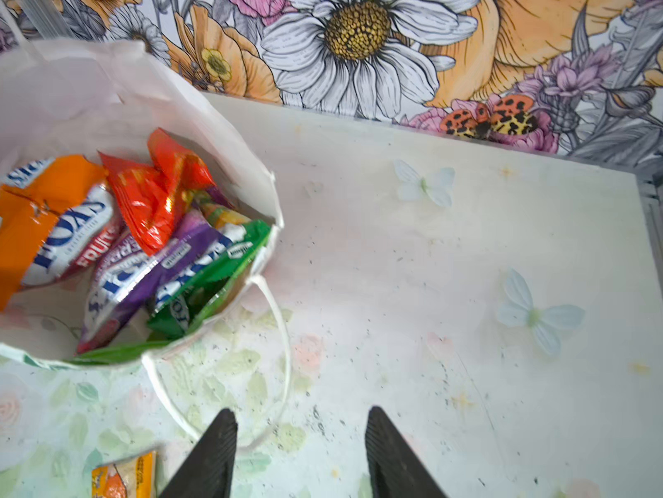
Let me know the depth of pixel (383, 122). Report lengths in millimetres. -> 593 millimetres.
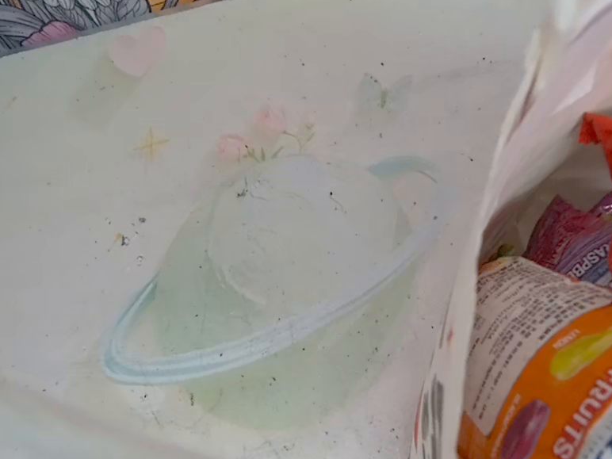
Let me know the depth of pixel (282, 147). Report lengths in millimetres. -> 453 millimetres.
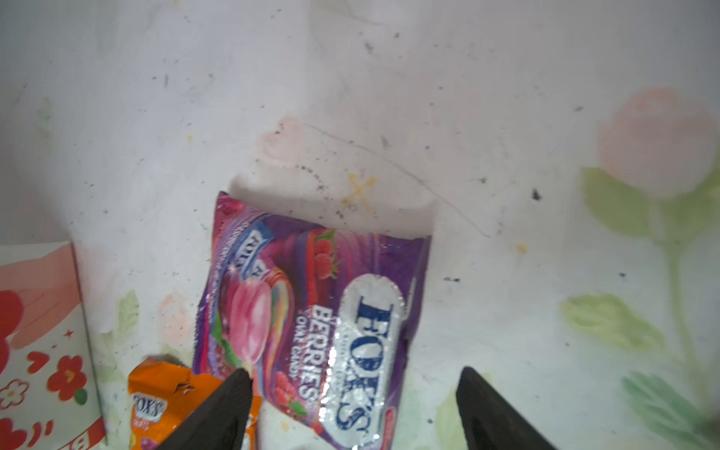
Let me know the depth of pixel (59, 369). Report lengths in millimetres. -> 235 millimetres.
